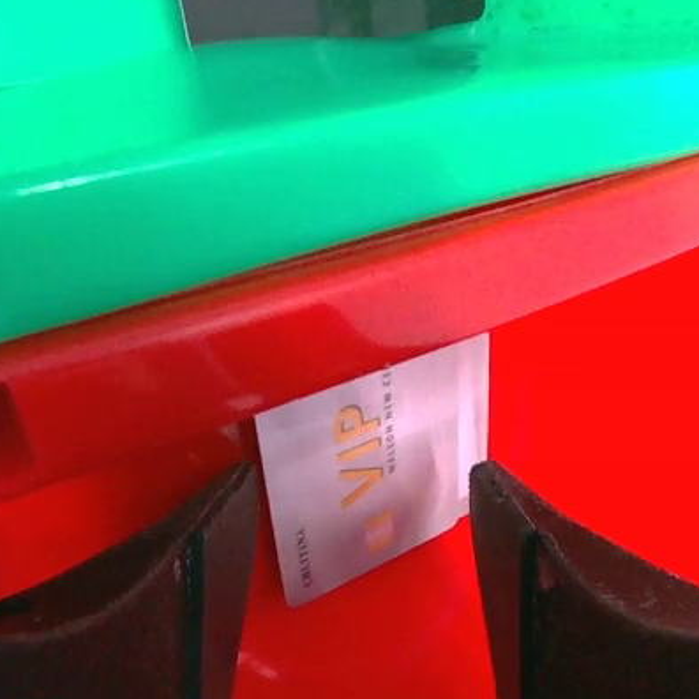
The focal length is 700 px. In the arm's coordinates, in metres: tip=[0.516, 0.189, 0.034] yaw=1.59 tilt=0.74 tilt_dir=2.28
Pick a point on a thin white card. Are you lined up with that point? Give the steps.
Thin white card: pixel (368, 459)
Spot straight below the gripper: (341, 458)
Gap right in the picture ≈ 0.007 m
Gap up in the picture ≈ -0.002 m
Picture right, in the arm's axes = (cos(yaw), sin(yaw)) = (cos(1.59), sin(1.59)) = (-0.019, 1.000)
Picture up, in the arm's axes = (-sin(yaw), cos(yaw)) = (-1.000, -0.019)
Move = gap right × picture right + gap up × picture up = 0.007 × (-0.019, 1.000) + (-0.002) × (-1.000, -0.019) = (0.002, 0.007) m
Goal = tip + move = (0.516, 0.189) + (0.002, 0.007) = (0.518, 0.196) m
Length of the move = √(0.002² + 0.007²) = 0.007 m
Lined up (within 0.02 m)? 0.007 < 0.02, so yes
